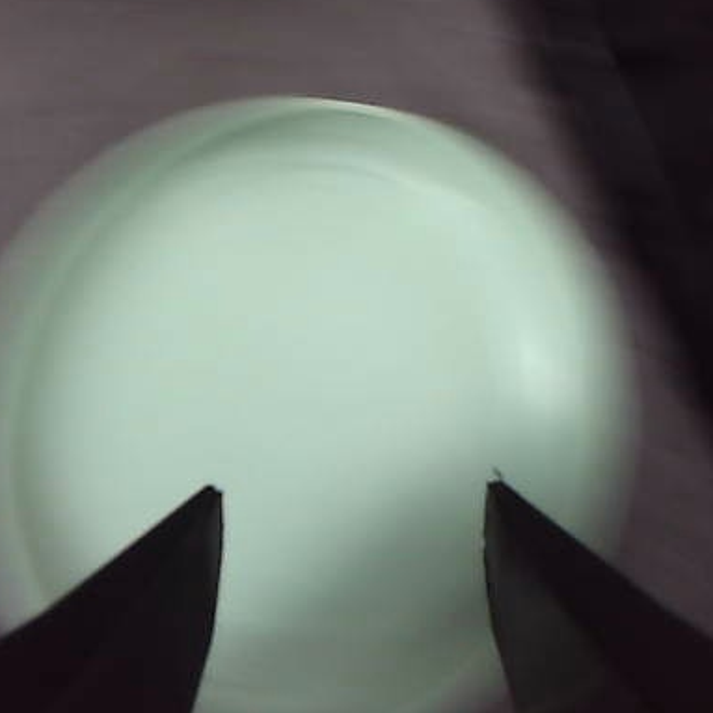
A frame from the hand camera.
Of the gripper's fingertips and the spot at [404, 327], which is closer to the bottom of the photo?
the gripper's fingertips
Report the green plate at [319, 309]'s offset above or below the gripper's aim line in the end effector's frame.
down: 1.3 in
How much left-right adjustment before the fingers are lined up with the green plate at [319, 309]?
left: 0.5 in
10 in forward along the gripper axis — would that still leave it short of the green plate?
no
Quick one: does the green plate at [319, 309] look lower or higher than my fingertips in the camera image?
higher
